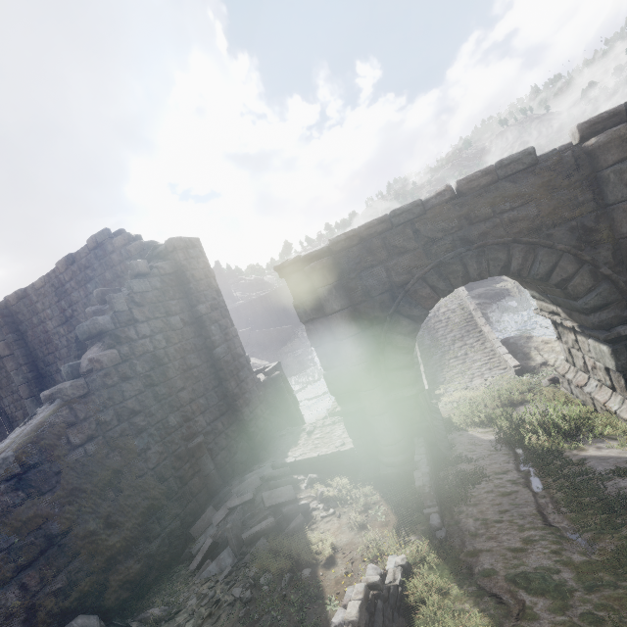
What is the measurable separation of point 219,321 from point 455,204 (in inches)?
297

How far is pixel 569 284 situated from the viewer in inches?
237

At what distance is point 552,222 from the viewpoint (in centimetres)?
595

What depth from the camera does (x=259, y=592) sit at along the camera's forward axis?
17.0 ft

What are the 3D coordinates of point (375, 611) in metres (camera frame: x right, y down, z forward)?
(0.68, 3.24, 3.41)

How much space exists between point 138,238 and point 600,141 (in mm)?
12363

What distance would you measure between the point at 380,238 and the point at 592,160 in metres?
3.90

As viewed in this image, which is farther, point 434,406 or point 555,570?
point 434,406

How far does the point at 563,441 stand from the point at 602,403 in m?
1.54

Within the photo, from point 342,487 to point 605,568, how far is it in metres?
4.80

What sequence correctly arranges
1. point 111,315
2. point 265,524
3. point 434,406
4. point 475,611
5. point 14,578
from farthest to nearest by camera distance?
point 434,406 → point 111,315 → point 265,524 → point 14,578 → point 475,611

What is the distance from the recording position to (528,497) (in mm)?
4992

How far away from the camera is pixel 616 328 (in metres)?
5.84

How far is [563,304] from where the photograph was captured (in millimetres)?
6730

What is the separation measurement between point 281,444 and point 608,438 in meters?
8.00

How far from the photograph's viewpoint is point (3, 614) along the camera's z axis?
4531mm

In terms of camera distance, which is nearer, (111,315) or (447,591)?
(447,591)

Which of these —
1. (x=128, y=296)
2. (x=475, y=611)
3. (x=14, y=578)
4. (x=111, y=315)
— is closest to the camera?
(x=475, y=611)

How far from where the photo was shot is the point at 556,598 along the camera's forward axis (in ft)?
11.0

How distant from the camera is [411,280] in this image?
262 inches

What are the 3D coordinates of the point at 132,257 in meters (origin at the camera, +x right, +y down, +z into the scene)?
(-6.07, -1.89, 10.53)

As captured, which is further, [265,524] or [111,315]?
[111,315]

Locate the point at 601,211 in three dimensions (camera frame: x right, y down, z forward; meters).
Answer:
(5.25, -1.87, 5.73)
